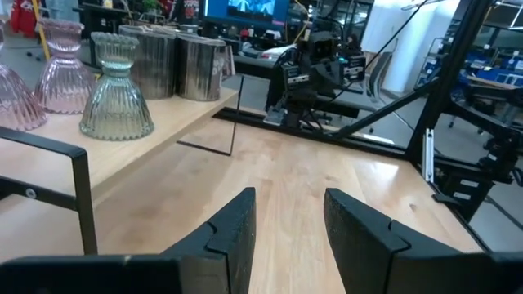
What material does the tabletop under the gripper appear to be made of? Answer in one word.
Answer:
Wood
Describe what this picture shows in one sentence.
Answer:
A black gripper points over a light wooden table, with ribbed glass pieces and shiny metal containers on a raised shelf to the left and a cluttered workspace with robotic equipment behind.
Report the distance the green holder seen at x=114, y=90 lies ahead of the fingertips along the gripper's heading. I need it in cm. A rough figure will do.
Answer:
16
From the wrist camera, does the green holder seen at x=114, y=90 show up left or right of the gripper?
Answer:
left
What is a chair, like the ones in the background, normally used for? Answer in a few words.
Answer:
Sitting on
